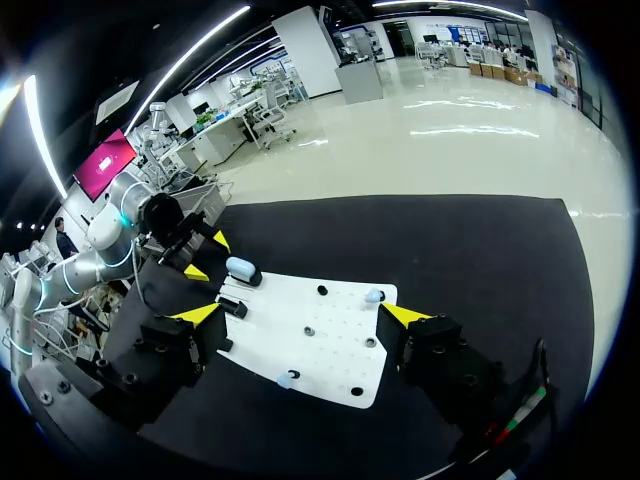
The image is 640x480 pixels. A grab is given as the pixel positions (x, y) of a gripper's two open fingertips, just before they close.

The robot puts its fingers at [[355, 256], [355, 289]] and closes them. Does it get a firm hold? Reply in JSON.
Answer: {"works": false, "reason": "misses"}

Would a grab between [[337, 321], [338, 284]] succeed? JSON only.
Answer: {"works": false, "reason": "misses"}

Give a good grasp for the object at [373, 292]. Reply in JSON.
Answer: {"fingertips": [[373, 284], [376, 322]]}

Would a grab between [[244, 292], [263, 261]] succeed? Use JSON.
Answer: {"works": true}

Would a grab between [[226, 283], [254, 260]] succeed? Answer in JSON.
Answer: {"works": true}

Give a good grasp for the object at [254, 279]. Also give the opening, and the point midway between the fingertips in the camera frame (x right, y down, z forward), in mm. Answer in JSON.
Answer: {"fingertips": [[236, 288], [255, 261]], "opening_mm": 58, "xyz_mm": [-104, 69, 341]}

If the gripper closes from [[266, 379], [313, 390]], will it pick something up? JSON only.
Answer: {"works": true}

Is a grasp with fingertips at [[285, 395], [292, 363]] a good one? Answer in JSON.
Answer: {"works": true}

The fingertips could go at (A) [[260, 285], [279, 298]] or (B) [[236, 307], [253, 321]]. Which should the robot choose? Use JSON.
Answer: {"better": "B", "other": "misses"}

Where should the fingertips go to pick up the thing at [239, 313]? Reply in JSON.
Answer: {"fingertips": [[239, 327], [253, 300]]}

